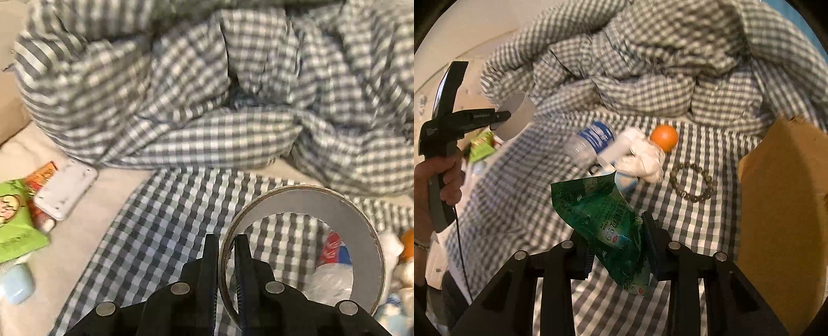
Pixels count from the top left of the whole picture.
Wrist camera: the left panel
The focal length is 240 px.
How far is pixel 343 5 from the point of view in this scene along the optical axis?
259 millimetres

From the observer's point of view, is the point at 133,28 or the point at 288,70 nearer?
the point at 133,28

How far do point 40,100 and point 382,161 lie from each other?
1.486ft

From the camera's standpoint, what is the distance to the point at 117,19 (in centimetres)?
21.0

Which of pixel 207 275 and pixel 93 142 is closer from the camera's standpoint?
pixel 207 275

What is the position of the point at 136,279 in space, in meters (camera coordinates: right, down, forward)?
(-0.079, 0.121, 0.237)

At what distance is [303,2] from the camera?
28.7 centimetres

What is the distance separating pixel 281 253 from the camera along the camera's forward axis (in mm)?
268

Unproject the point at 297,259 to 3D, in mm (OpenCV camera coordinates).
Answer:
(107, 109, 259)

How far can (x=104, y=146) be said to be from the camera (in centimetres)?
30.7

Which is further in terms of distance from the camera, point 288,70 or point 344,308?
point 288,70

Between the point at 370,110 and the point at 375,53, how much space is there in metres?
0.08

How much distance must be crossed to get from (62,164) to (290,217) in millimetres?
362

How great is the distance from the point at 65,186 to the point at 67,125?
11.6 cm

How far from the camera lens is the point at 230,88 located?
14.44 inches

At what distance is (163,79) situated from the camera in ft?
0.99

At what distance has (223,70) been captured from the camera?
31.1 centimetres
